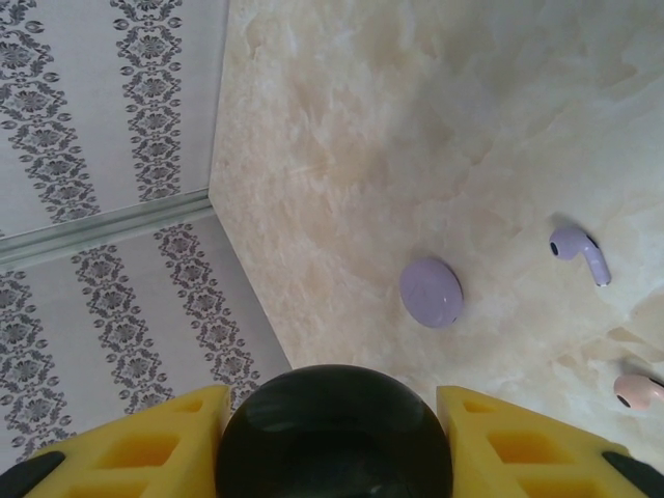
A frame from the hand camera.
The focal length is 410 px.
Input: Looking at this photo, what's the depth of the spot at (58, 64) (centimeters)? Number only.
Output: 42.9
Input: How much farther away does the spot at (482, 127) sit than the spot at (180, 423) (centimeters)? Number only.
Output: 14.5
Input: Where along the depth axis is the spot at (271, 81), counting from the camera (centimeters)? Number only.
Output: 39.7
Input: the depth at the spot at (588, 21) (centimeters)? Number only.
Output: 16.2
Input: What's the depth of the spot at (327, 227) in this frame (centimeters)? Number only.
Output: 39.8
